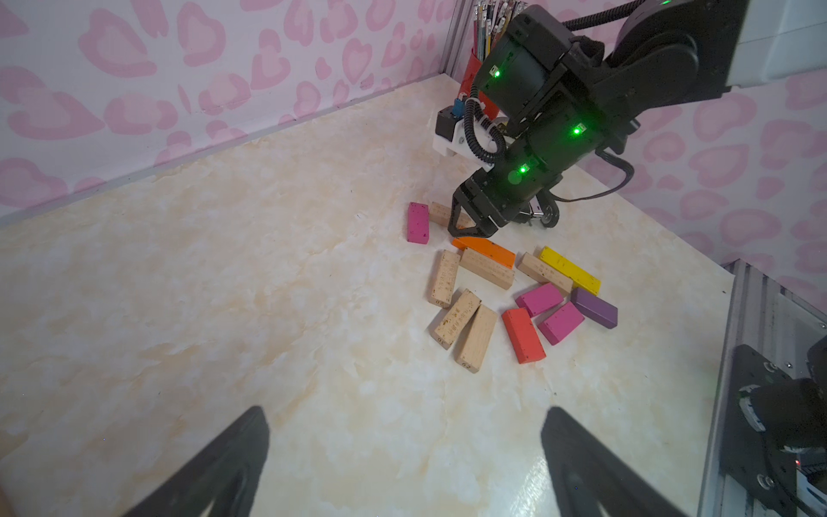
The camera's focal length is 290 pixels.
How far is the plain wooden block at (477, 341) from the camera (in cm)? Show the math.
Real size ≈ 7.5 cm
Edges: (466, 368), (491, 310)
Size in pixels = √((491 − 466)² + (368 − 310)²) = 63 px
Depth = focal length × real size / size in pixels = 290 × 7.5 / 63 = 34.5 cm
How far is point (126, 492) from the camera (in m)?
0.223
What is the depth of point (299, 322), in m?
0.319
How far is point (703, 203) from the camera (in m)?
0.543
